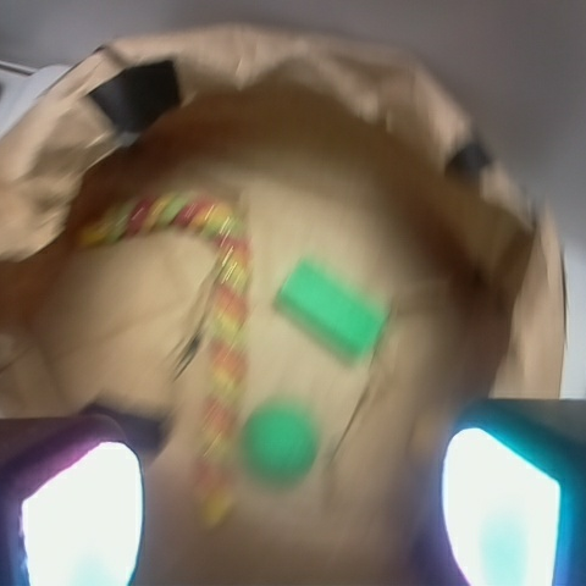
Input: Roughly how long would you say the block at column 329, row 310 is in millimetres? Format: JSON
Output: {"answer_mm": 63}
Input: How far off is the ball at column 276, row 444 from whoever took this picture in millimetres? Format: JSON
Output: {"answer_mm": 219}
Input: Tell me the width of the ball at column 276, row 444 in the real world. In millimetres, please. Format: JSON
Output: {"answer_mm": 44}
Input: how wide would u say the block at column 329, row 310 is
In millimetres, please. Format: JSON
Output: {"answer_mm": 36}
